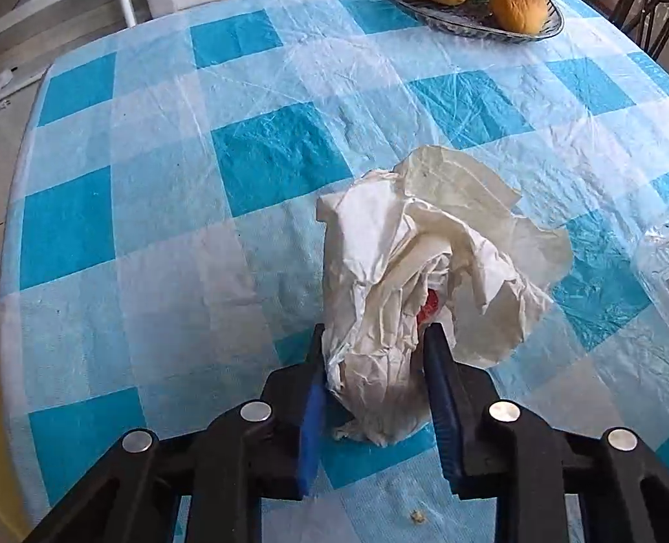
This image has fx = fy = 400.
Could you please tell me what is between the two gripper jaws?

It is a crumpled piece of whitish paper.

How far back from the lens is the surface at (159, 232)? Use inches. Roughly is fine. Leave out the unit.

6

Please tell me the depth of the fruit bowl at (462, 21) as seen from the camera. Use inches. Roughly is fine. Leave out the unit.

9

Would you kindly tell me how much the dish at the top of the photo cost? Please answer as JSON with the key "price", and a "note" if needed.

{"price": null, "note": "The photo does not show what the dish cost, so I cannot tell."}

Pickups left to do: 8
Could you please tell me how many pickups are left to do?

8 pickups.

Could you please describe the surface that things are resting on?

They are on a table covered with a blue and white checked tablecloth.

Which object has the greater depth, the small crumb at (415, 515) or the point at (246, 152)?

point at (246, 152)

